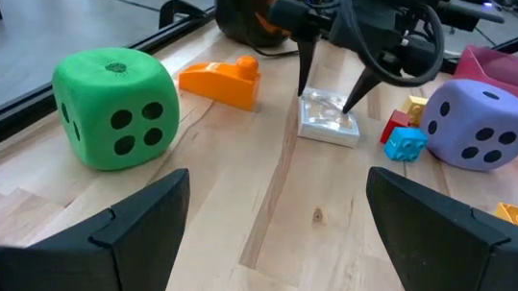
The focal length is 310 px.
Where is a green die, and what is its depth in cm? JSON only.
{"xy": [112, 84], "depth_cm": 22.4}
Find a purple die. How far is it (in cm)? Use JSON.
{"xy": [478, 121], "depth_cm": 31.8}
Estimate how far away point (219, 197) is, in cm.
25.7
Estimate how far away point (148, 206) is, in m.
0.08
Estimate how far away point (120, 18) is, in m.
2.66
